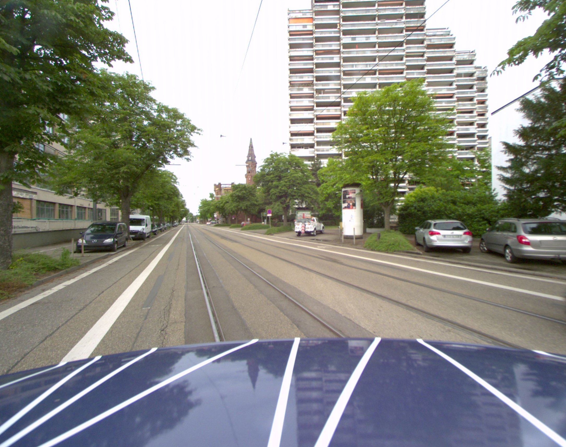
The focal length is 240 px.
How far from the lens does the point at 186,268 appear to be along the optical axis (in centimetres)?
882

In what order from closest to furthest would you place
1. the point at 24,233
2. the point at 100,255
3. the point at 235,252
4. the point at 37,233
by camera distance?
the point at 235,252 → the point at 100,255 → the point at 37,233 → the point at 24,233

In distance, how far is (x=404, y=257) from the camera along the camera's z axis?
1029 centimetres

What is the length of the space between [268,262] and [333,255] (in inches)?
125

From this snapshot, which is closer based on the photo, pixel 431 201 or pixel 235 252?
pixel 235 252

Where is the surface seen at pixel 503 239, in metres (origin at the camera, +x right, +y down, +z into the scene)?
(7.91, 0.55, 8.04)

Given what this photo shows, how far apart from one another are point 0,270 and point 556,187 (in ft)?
71.1

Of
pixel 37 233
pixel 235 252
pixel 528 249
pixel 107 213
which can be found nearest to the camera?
pixel 528 249

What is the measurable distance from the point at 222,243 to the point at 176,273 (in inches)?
396

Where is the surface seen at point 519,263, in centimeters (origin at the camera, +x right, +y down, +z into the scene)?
(835, 141, 789)

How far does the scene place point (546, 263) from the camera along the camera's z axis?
791cm

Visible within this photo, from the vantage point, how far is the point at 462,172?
42005 millimetres

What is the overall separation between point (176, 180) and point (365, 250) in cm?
4558

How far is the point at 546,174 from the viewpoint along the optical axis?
31.5 feet

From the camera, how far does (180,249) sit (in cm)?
1512

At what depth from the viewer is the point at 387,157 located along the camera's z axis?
521 inches

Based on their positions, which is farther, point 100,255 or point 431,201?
point 431,201

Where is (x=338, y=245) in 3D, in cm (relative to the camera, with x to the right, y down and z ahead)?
(362, 142, 1511)

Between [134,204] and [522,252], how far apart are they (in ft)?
110

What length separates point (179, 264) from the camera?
974 cm

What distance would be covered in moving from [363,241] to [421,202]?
22.1 feet

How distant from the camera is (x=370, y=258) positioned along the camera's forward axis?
9.86 m
